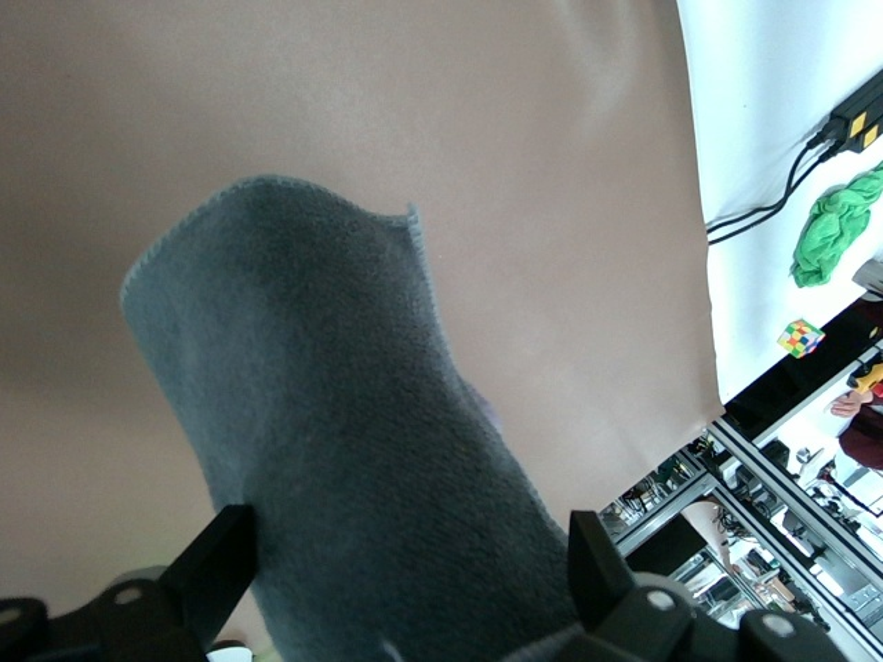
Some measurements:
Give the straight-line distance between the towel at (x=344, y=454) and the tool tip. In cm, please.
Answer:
4.0 cm
